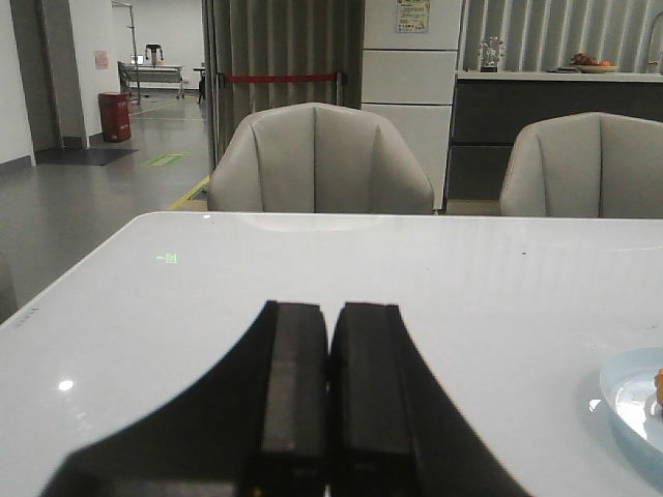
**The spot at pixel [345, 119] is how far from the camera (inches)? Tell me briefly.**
In camera coordinates, the spot at pixel [345, 119] has a depth of 46.6in.

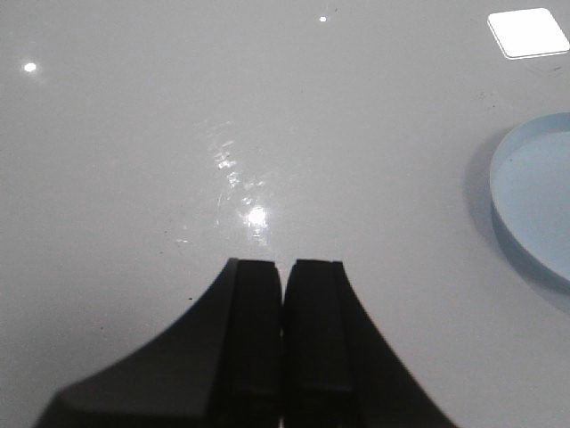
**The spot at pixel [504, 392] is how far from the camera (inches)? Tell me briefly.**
In camera coordinates, the spot at pixel [504, 392] has a depth of 12.3in.

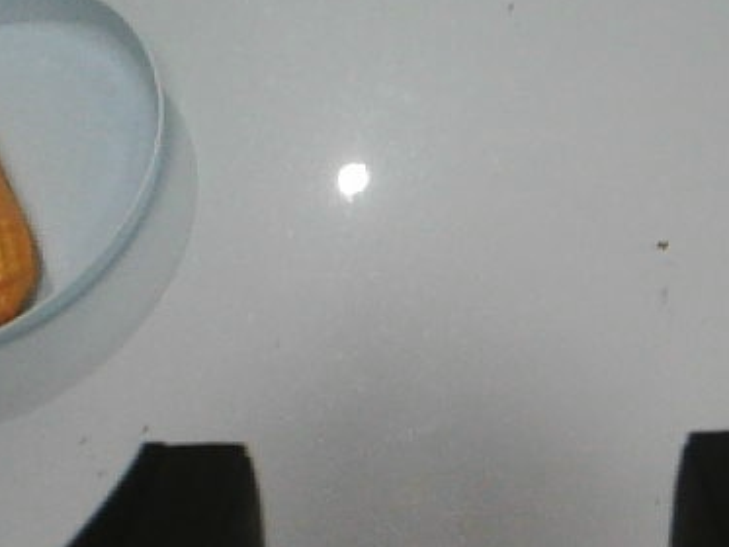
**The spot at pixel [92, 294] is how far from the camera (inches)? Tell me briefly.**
In camera coordinates, the spot at pixel [92, 294] has a depth of 15.8in.

